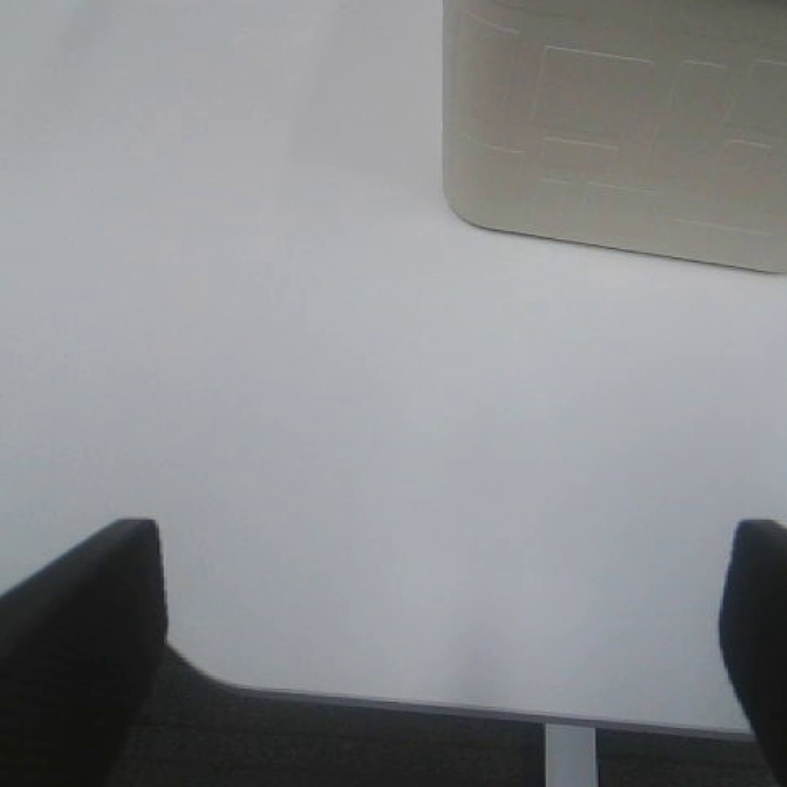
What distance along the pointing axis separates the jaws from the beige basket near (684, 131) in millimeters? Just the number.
274
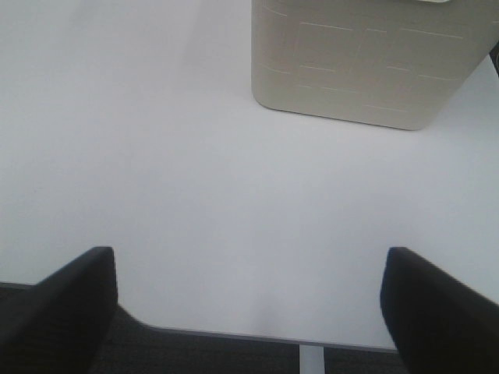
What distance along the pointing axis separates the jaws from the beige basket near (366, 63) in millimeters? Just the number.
273
